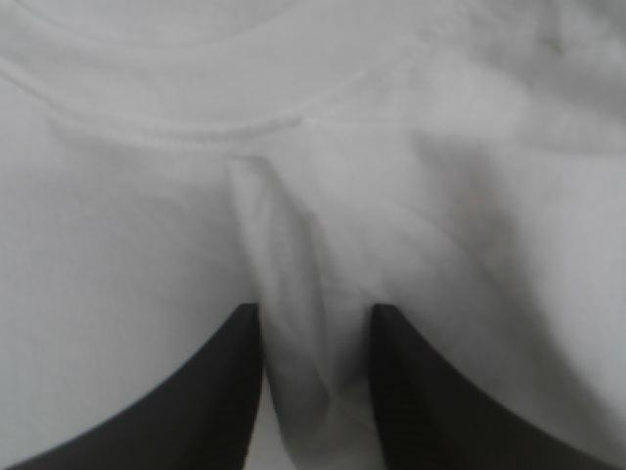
Operator: Tell me whether point (600, 412) is closer to the camera than point (45, 54).
Robot: yes
Operator: Based on this photo, what's the distance between point (510, 335) and the T-shirt @ (148, 245)? A rough figure will do.
Robot: approximately 94mm
Operator: Determine whether point (87, 211) or point (178, 388) is closer to the camera.
Robot: point (178, 388)
Operator: Between point (67, 150) and point (510, 335), which is further from where the shot was taken?
Robot: point (67, 150)
Operator: Could you check if the T-shirt @ (148, 245) is closer to the camera than 83mm?
Robot: no
Operator: What's the depth to point (142, 137)? A rough figure will do.
Robot: approximately 124mm
